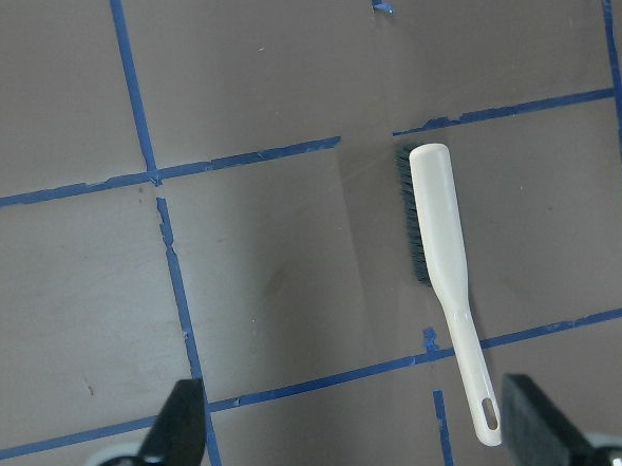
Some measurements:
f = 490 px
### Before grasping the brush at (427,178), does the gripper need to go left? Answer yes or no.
No.

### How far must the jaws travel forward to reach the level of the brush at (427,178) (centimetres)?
29.4cm.

